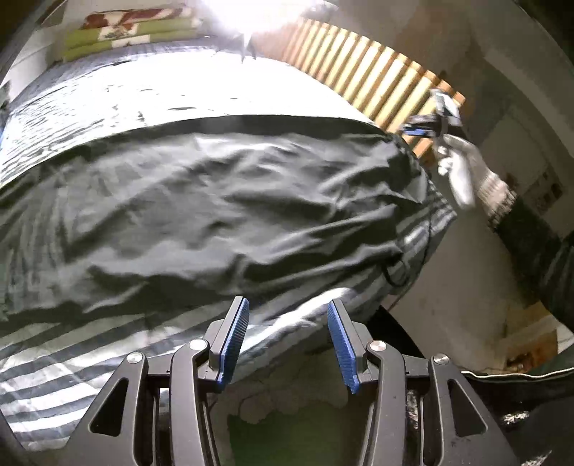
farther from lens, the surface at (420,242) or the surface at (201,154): The surface at (420,242)
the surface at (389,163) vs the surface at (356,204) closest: The surface at (356,204)
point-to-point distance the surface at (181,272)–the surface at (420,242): 0.357 m
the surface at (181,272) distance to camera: 0.177 m
